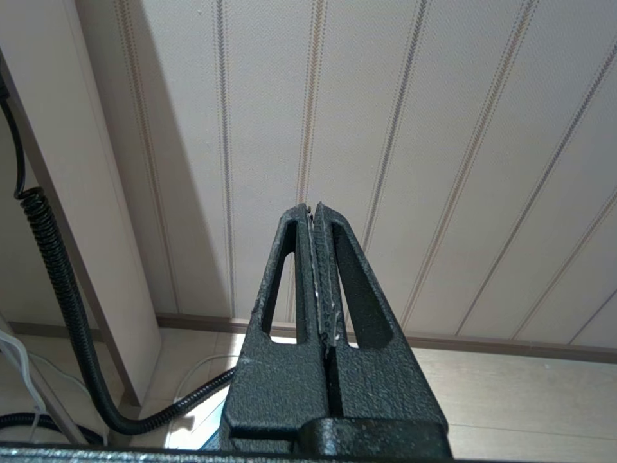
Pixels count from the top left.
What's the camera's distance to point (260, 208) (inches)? It's 27.8 in away.
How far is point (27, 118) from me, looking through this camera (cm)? About 37.4 cm from the camera.
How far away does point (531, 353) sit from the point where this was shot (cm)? 93.4 cm or so.
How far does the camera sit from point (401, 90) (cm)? Approximately 57.7 cm.
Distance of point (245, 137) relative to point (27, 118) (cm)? Roughly 30.4 cm.
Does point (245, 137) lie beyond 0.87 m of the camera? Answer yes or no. No.
